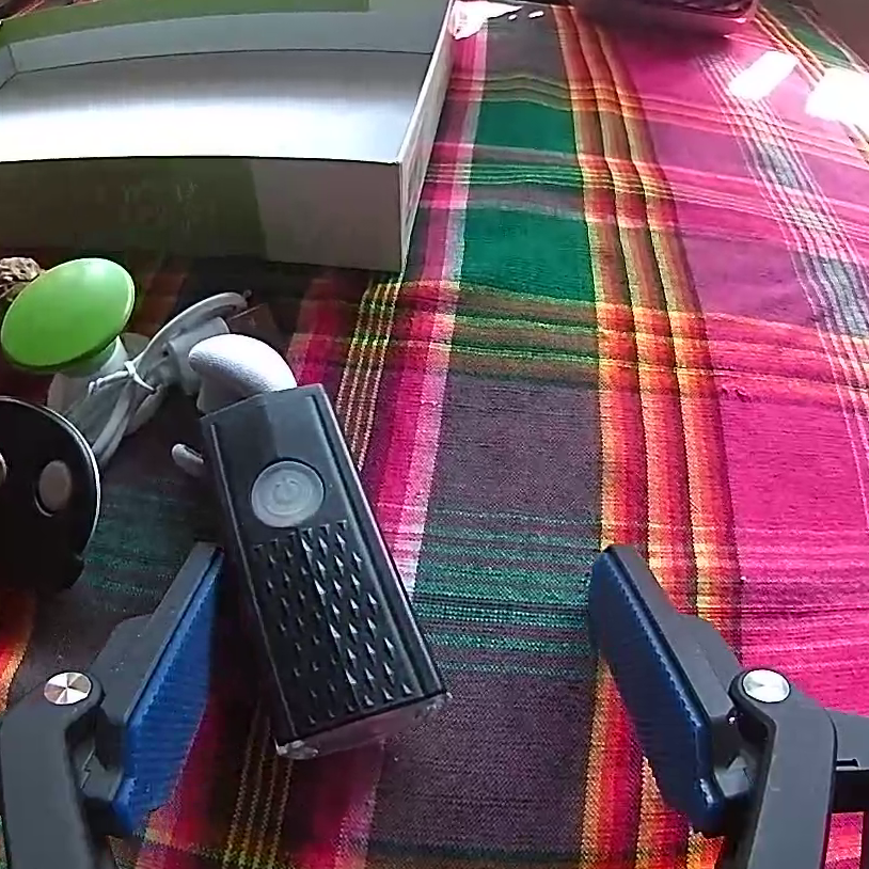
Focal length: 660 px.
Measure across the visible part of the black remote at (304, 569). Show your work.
Actual span ≈ 2.5 cm
Edge pixels: (240, 586), (385, 550)
Span in the image = √((385 − 240)² + (586 − 550)²) = 149 px
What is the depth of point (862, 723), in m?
0.06
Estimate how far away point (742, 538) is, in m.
0.13
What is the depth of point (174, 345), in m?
0.14
